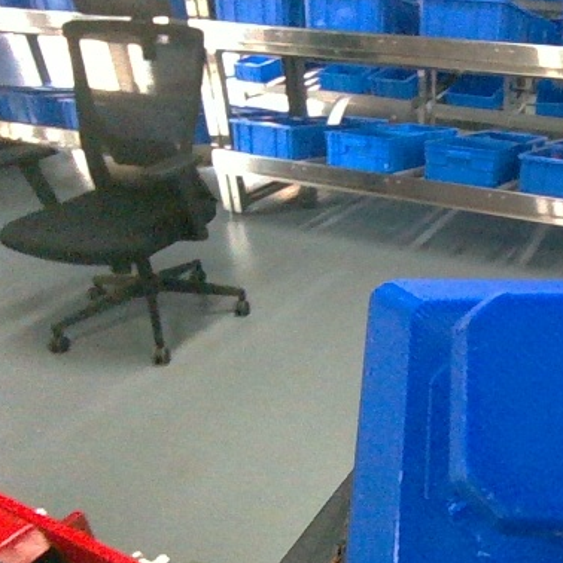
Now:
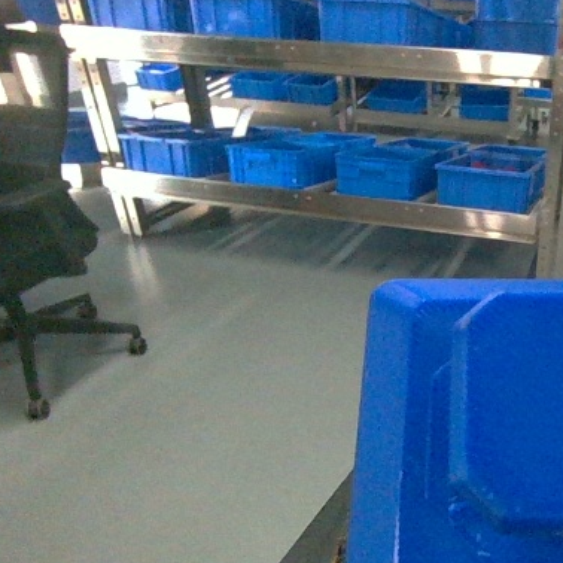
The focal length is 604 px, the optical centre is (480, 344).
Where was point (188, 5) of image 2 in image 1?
[303, 2]
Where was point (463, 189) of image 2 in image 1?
[545, 179]
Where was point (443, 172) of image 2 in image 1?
[526, 161]
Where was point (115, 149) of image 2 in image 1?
[225, 133]
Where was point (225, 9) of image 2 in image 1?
[335, 6]
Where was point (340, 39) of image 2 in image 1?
[439, 34]
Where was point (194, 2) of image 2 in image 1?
out of view
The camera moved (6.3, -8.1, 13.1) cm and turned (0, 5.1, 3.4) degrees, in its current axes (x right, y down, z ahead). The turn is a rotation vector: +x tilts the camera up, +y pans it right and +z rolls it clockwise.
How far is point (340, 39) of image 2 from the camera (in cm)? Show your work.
Same point in image 1: (439, 34)
Lens distortion: small
Corrected for the turn = (439, 34) rotated by (0, -5.1, -3.4) degrees = (366, 35)
Parallax in x = 366 - 340 = 26 px
Pixels from centre = 366 - 480 = -114 px
Depth = (focal length × move right - pixels from centre × move ahead) / parallax = (604 × 6.3 - (-114) × 13.1) / 26 = (3805.2 - (-1493.4)) / 26 = 5298.6 / 26 = 203.8 cm
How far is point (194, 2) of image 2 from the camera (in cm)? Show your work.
Same point in image 1: out of view, so can't triangulate
Depth by eye ≈ 208.1 cm
